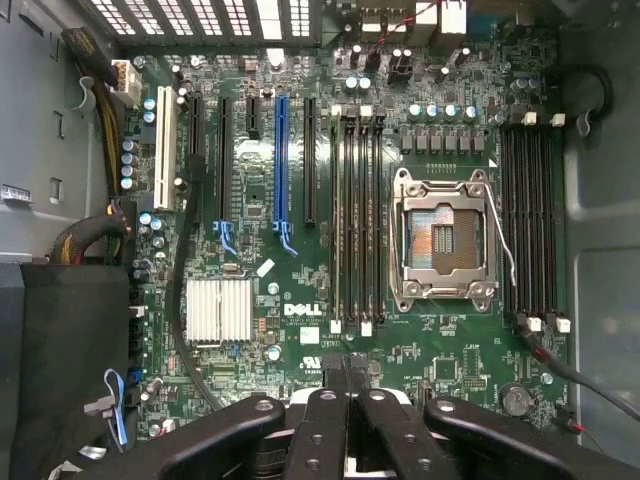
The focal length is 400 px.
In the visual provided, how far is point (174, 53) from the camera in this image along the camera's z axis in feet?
0.950

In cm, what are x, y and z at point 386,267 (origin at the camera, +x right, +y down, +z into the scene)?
(4.8, 1.6, 28.3)

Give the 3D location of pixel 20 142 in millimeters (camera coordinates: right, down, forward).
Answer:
(-151, -52, 196)

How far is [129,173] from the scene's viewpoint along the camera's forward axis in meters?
0.276

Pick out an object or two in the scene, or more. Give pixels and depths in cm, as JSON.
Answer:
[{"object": "motherboard", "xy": [300, 250], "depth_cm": 28.4}]

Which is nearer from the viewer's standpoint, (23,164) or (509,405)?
(23,164)

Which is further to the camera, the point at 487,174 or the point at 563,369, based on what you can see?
the point at 487,174

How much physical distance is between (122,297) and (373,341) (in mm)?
170

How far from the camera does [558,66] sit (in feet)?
0.953

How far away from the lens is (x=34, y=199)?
20.6cm

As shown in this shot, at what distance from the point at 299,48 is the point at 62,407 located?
0.271m

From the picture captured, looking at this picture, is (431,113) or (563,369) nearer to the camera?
(563,369)

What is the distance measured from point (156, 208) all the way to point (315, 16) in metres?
0.168

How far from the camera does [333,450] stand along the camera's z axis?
0.263 feet

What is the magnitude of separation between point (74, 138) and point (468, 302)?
28.3 centimetres

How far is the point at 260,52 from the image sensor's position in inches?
11.47

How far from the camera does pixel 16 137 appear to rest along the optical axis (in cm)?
19.3

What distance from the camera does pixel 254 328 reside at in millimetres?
280
